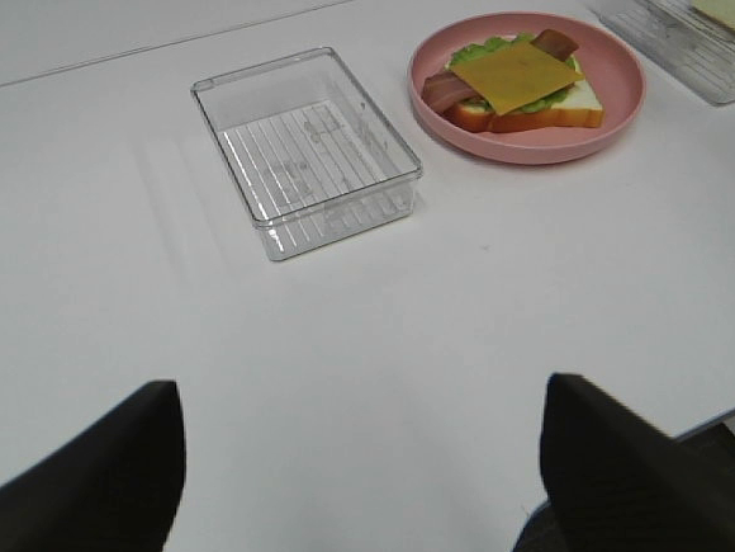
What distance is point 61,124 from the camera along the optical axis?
1.918 ft

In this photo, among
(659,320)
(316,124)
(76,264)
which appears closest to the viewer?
(659,320)

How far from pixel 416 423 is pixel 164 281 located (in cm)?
21.5

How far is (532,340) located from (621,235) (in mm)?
125

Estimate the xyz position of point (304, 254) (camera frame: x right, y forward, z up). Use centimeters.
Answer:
(-4.8, 47.7, 1.7)

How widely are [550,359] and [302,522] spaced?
0.611 ft

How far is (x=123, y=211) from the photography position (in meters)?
0.51

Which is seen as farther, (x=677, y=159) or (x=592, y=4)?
(x=592, y=4)

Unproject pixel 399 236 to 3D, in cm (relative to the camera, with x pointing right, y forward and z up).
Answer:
(2.5, 48.6, 3.1)

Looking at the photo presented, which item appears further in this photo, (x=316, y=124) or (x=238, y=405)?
(x=316, y=124)

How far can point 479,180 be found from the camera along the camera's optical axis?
20.59 inches

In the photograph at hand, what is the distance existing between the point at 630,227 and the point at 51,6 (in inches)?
26.79

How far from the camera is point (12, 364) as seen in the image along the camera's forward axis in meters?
0.42

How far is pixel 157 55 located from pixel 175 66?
3.1 centimetres

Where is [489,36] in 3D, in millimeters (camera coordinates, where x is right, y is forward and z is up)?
(124, 631, 243)

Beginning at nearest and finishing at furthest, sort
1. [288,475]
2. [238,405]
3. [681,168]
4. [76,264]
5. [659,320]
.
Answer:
[288,475] < [238,405] < [659,320] < [76,264] < [681,168]

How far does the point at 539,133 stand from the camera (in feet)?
1.81

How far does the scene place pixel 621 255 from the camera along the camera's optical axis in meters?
0.47

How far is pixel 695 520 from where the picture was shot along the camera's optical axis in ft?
0.24

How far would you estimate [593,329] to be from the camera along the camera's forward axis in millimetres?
428

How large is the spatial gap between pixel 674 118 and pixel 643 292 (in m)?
0.21

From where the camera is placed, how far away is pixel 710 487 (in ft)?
0.26

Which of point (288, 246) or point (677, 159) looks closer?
point (288, 246)
